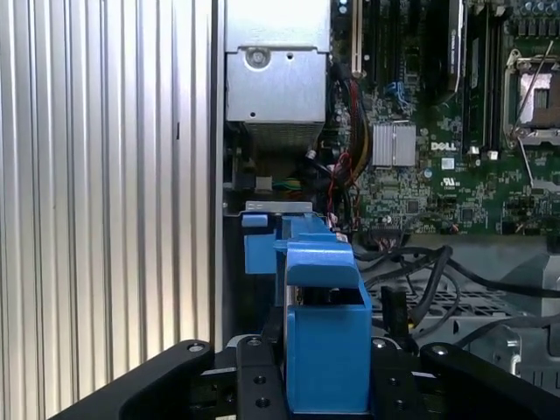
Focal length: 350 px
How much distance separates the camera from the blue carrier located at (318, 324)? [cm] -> 10.0 centimeters
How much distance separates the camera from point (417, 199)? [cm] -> 36.0 centimeters
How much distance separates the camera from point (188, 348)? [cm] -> 10.9 centimeters
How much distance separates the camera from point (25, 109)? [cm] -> 37.2 centimeters
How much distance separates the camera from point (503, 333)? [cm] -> 24.1 centimeters
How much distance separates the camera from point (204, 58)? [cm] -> 37.7 centimeters
